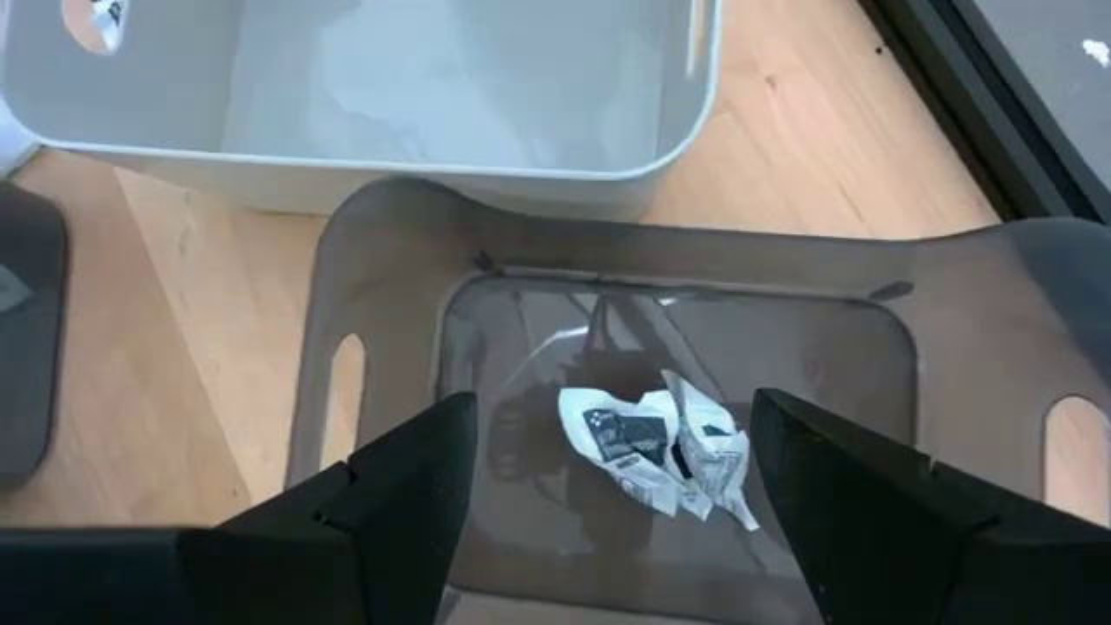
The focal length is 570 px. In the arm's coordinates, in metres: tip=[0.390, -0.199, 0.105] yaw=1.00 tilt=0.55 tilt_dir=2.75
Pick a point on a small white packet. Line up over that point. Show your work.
Small white packet: at (712, 440)
Where the gripper would land: (614, 413)
Gap right in the picture ≈ 0.031 m
Gap up in the picture ≈ -0.008 m
Picture right, in the arm's axes = (cos(yaw), sin(yaw)) = (cos(1.00), sin(1.00)) = (0.540, 0.841)
Picture up, in the arm's axes = (-sin(yaw), cos(yaw)) = (-0.841, 0.540)
Move = gap right · picture right + gap up · picture up = 0.031 · (0.540, 0.841) + (-0.008) · (-0.841, 0.540) = (0.023, 0.022) m
Goal = tip + move = (0.390, -0.199) + (0.023, 0.022) = (0.413, -0.177) m
Distance to move = √(0.023² + 0.022²) = 0.032 m
Lined up before the move (within 0.02 m)? 0.032 ≥ 0.02, so no
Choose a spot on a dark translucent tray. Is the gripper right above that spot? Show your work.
Dark translucent tray: at (924, 335)
Where the gripper would land: (614, 413)
Gap right in the picture ≈ 0.109 m
Gap up in the picture ≈ 0.027 m
Picture right, in the arm's axes = (cos(yaw), sin(yaw)) = (cos(1.00), sin(1.00)) = (0.540, 0.841)
Picture up, in the arm's axes = (-sin(yaw), cos(yaw)) = (-0.841, 0.540)
Move = gap right · picture right + gap up · picture up = 0.109 · (0.540, 0.841) + 0.027 · (-0.841, 0.540) = (0.036, 0.106) m
Goal = tip + move = (0.390, -0.199) + (0.036, 0.106) = (0.426, -0.093) m
Distance to move = √(0.036² + 0.106²) = 0.112 m
Lined up (within 0.02 m)? 0.112 ≥ 0.02, so no
